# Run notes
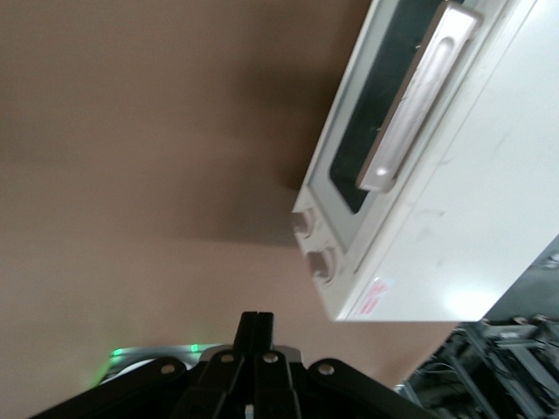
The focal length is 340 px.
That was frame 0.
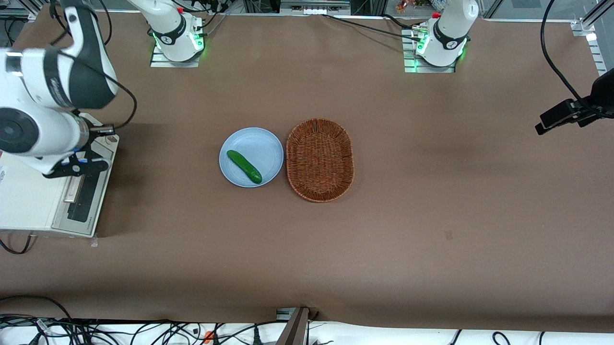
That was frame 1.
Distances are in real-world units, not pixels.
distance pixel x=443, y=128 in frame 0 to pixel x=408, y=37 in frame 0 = 12.0 cm
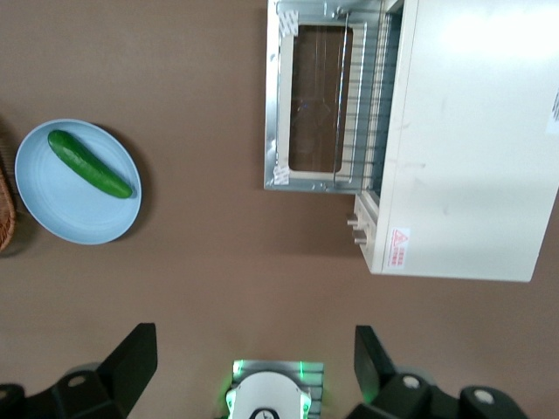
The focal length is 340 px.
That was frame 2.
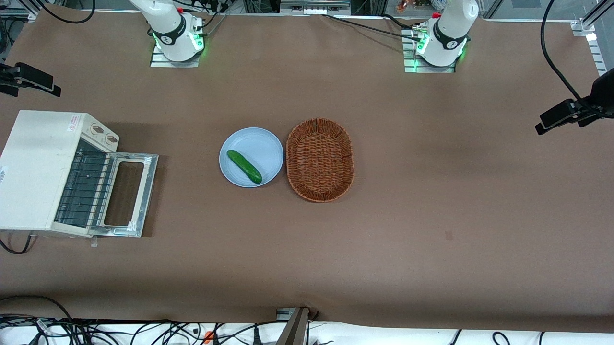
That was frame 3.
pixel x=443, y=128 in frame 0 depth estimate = 23.2 cm
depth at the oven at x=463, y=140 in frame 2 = 37.0 cm
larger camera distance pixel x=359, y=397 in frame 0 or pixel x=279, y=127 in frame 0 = pixel x=279, y=127 in frame 0
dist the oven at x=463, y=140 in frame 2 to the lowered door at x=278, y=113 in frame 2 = 27.7 cm
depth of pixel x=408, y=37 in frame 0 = 30.0 cm
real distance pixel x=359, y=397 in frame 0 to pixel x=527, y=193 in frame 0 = 28.5 cm
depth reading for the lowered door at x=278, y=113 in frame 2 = 53.8 cm
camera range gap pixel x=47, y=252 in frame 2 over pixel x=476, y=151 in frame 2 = 28.2 cm
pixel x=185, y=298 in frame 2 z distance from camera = 68.1 cm
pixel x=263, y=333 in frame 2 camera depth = 70.3 cm
